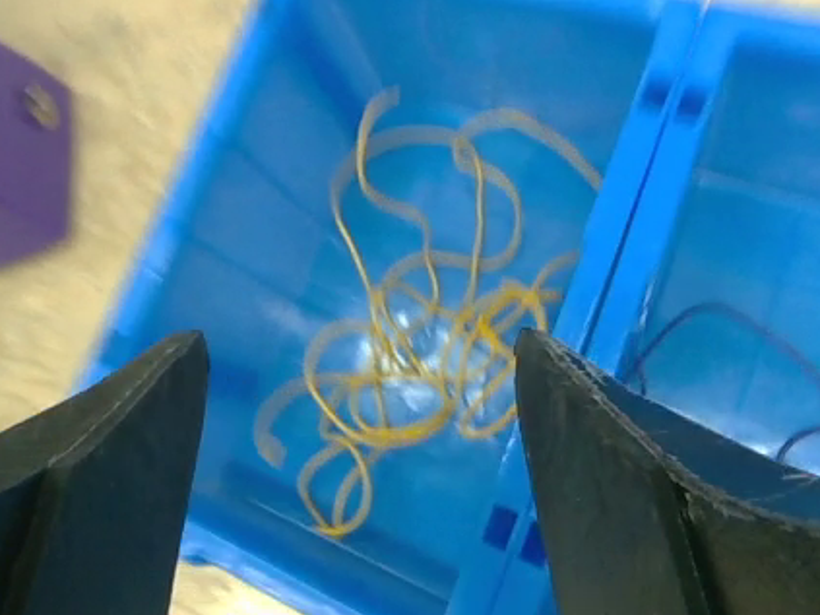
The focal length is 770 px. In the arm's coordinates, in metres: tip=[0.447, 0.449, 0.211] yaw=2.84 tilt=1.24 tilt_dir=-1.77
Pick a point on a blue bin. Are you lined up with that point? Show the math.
Blue bin: at (216, 216)
Where the gripper would land, going straight down: (494, 448)
Offset right in the image ≈ -0.084 m
Offset up in the image ≈ 0.076 m
Image right, in the arm's axes = (cos(yaw), sin(yaw)) = (cos(2.84), sin(2.84)) = (-0.955, 0.297)
Image up, in the arm's axes = (-sin(yaw), cos(yaw)) = (-0.297, -0.955)
Move = offset right × image right + offset up × image up = -0.084 × (-0.955, 0.297) + 0.076 × (-0.297, -0.955) = (0.058, -0.098) m
Goal = tip + move = (0.447, 0.449) + (0.058, -0.098) = (0.505, 0.351) m
Length of the move = √(0.058² + (-0.098)²) = 0.114 m
Lined up (within 0.02 m)? 0.114 ≥ 0.02, so no
